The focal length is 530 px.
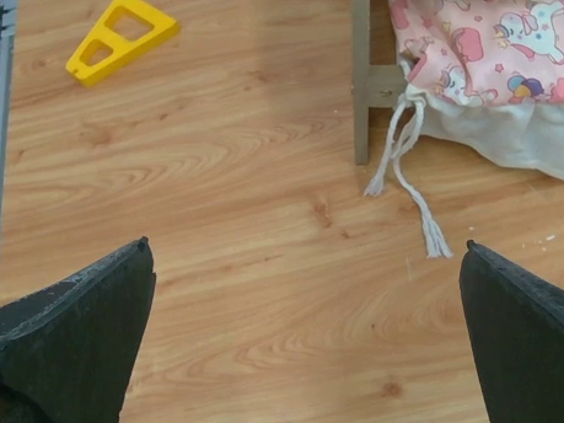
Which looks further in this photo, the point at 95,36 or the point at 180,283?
the point at 95,36

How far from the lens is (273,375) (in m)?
0.46

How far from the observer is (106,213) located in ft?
1.78

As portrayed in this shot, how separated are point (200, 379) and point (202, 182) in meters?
0.19

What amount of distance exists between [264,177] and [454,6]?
0.776 ft

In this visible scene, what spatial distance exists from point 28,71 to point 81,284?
61.3 centimetres

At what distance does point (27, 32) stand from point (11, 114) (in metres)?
0.12

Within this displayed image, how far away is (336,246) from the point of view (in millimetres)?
494

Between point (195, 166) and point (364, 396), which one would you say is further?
point (195, 166)

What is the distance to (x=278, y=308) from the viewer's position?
0.48 meters

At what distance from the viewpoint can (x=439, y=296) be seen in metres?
0.46

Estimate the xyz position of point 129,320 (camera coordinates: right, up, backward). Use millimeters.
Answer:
(-36, -26, -131)

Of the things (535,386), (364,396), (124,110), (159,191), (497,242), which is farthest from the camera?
(124,110)

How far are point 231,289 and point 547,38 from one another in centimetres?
33.6

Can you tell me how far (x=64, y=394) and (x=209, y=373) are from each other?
38.3cm

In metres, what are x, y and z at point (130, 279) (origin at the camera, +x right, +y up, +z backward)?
(-0.036, -0.016, -0.131)

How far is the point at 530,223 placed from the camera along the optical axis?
47.6 cm

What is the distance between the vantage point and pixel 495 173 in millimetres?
500

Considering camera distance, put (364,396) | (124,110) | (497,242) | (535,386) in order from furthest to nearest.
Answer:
(124,110) → (497,242) → (364,396) → (535,386)

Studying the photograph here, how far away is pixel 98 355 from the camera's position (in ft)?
0.37

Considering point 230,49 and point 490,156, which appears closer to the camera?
point 490,156

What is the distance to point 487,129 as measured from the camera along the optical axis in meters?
0.44

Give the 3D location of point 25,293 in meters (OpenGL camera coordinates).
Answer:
(-0.243, -0.077, -0.520)
